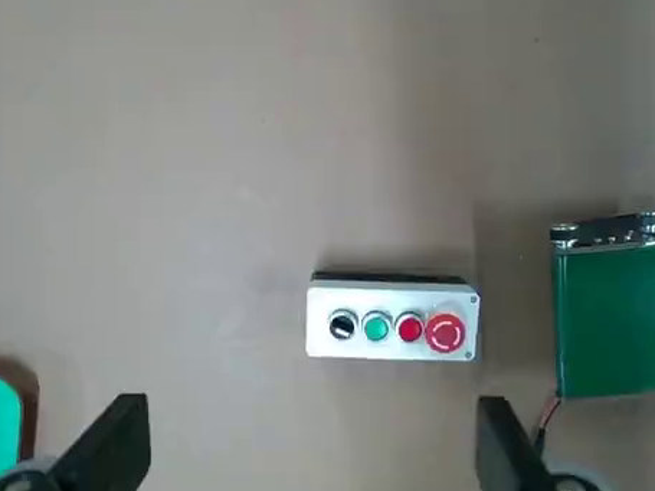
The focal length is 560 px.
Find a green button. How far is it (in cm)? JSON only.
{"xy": [377, 327], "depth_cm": 54.3}
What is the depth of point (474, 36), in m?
0.580
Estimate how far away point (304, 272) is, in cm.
61.3
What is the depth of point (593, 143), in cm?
59.8
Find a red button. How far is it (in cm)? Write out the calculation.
Pixel: (445, 334)
Edge pixels: (425, 334), (464, 334)
Apparent size = 464 − 425 = 39 px
Real size ≈ 3.7 cm
Distance from the camera = focal length × real size ÷ apparent size = 560 × 3.7 ÷ 39 = 53.1 cm
